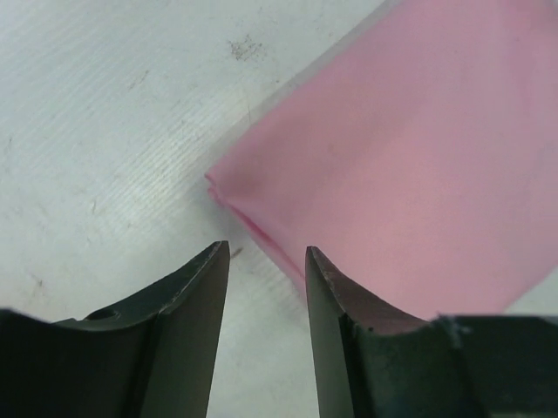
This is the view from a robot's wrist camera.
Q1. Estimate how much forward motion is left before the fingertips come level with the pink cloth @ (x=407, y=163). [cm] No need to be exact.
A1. 9

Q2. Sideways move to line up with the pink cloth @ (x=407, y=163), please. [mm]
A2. right: 92

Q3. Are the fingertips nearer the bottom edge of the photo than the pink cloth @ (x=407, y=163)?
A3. yes

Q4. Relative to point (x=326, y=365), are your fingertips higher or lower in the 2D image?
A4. higher

